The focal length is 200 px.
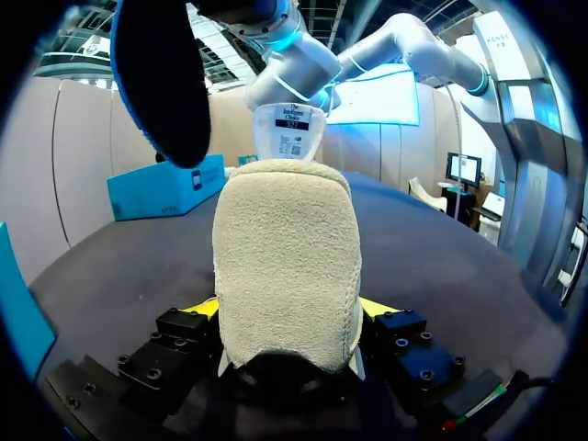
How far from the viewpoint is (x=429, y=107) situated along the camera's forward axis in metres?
1.668

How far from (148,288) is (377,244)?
11.99 inches

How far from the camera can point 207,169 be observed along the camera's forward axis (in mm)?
568

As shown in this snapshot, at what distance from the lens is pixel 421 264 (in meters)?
0.202

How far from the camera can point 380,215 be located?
36.9 cm

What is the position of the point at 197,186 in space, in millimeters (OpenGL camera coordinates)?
(-271, 109, -500)

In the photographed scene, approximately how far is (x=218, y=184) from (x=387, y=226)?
583 millimetres

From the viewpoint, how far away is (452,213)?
1735 mm

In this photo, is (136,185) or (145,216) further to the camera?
(145,216)

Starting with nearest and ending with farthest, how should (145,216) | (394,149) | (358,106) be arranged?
1. (145,216)
2. (358,106)
3. (394,149)

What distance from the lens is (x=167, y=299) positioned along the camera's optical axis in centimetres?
16.2

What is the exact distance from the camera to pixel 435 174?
1.966m

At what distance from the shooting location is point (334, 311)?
0.171 ft

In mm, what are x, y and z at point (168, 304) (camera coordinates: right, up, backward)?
(-124, -80, -155)

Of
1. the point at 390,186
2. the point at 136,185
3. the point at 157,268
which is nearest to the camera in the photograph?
the point at 157,268

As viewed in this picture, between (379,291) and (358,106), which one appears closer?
(379,291)

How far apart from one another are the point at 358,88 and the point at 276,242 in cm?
209.4

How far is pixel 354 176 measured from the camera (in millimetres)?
856

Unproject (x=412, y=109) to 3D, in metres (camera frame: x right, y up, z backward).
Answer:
(1.091, 1.052, -1.289)

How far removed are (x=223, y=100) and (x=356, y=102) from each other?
1.806 m

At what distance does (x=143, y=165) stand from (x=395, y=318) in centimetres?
258.4

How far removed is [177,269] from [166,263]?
0.032 m

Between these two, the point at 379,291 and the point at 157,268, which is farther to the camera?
the point at 157,268
